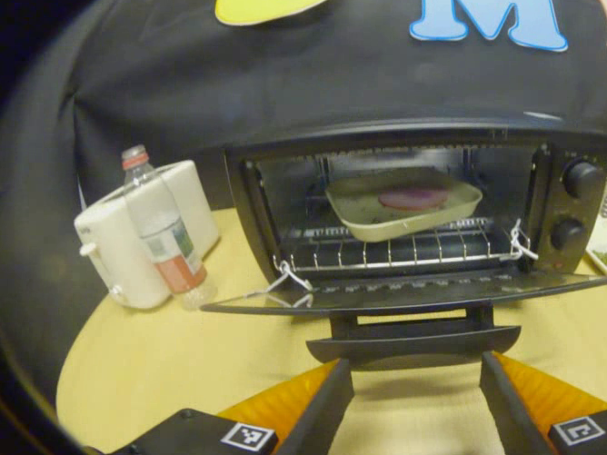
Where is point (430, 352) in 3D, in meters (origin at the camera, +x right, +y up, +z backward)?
(0.064, -0.079, -0.134)

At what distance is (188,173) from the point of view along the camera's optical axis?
1.570ft

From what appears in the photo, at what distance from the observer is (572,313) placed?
0.191 meters

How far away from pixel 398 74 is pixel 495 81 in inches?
7.82

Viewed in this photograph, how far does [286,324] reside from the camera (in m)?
0.324

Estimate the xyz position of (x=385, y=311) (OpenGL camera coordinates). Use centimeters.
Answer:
(4.4, -5.5, -15.4)

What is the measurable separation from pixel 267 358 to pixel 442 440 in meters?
0.195

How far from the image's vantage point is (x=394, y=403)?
191 mm

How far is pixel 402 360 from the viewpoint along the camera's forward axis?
14.1 centimetres

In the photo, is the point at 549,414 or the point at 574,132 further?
the point at 574,132

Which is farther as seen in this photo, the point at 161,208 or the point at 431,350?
the point at 161,208

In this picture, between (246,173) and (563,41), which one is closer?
(246,173)

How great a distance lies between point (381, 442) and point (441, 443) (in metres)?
0.046

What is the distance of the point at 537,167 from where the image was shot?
18.7 centimetres

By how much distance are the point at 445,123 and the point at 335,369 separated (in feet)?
0.675

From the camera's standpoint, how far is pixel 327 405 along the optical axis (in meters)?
0.103

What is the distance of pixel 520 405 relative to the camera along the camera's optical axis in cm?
6.4

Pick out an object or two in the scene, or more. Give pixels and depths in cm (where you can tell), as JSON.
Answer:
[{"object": "electric oven", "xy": [416, 209]}, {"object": "door handle", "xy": [413, 345], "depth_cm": 13.5}, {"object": "bottle", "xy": [164, 221], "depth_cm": 34.2}, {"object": "wire rack", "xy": [397, 249]}, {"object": "white appliance", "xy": [126, 242]}]
